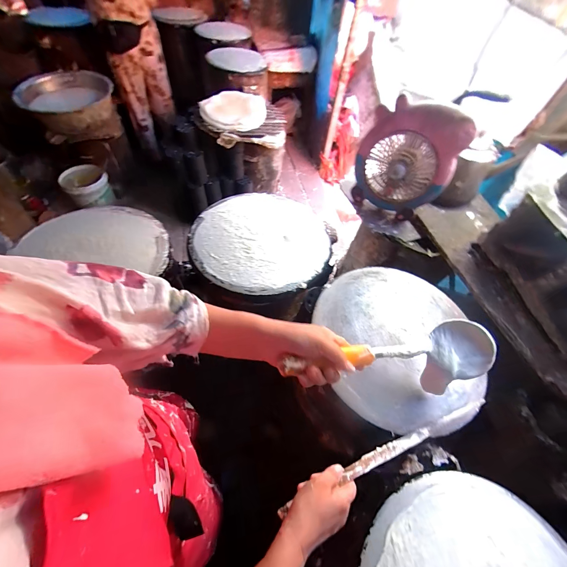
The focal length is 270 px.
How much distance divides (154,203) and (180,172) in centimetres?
38.4

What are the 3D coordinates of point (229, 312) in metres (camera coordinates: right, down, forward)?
(-0.071, 0.038, 0.350)

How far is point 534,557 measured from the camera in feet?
1.304

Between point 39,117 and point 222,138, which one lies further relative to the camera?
point 39,117

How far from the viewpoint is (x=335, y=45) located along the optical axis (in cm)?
203.1

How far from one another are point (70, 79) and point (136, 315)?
6.888 feet

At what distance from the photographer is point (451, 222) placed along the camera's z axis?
82.8 centimetres

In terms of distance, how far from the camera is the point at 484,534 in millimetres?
414

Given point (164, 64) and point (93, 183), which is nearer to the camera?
point (93, 183)

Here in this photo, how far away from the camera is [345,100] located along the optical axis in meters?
2.283

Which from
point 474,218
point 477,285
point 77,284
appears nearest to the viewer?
point 77,284

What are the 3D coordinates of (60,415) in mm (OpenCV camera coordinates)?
(-154, 91, 183)

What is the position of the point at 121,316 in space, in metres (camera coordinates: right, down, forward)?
(-0.183, 0.037, 0.300)

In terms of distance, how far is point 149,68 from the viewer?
5.551 ft

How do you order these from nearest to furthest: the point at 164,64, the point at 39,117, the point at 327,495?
1. the point at 327,495
2. the point at 39,117
3. the point at 164,64

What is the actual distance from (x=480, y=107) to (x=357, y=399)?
1032mm

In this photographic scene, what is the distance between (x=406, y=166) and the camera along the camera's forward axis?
721mm

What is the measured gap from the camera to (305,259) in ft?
2.279

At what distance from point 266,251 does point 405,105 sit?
19.13 inches

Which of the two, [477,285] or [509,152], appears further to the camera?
[509,152]

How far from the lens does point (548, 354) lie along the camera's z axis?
0.600m

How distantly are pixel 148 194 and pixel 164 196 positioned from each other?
0.128m

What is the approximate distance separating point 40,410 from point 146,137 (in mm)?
2346
